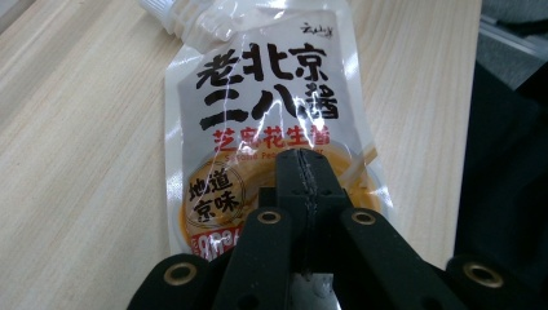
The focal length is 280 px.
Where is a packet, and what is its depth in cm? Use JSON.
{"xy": [263, 84], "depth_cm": 11.5}
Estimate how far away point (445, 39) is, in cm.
16.2
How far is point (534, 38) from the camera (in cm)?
104.2
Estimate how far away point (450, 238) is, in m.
0.123
